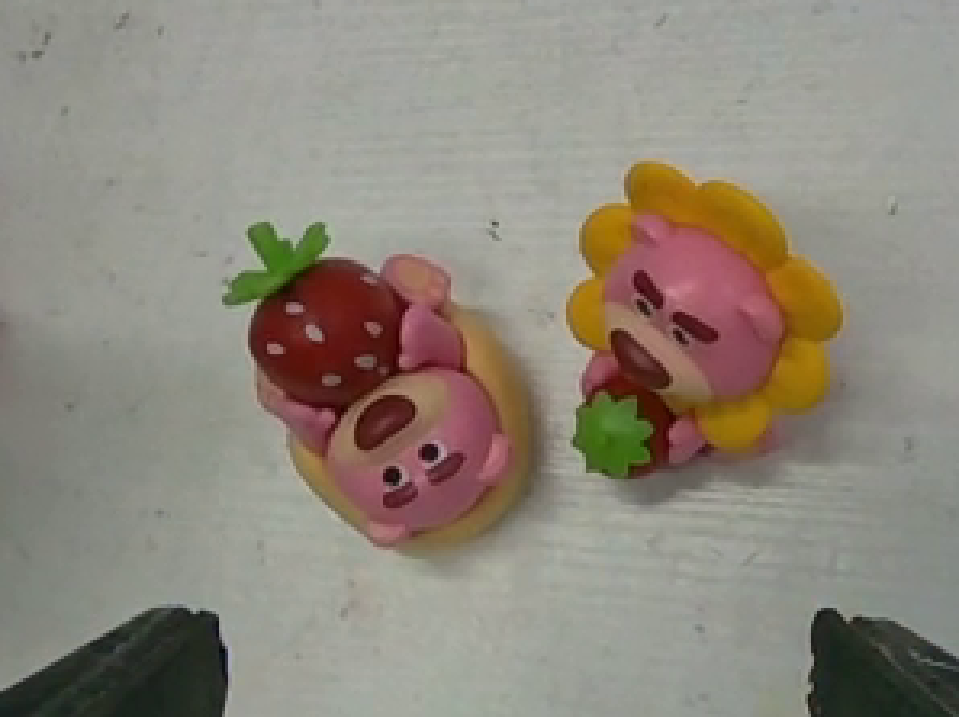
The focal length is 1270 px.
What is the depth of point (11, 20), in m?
0.345
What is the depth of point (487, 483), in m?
0.262
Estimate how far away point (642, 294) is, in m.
0.233
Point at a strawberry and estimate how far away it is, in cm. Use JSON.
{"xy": [323, 329], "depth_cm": 24.7}
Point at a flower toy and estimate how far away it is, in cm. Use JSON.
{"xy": [703, 319], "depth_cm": 22.9}
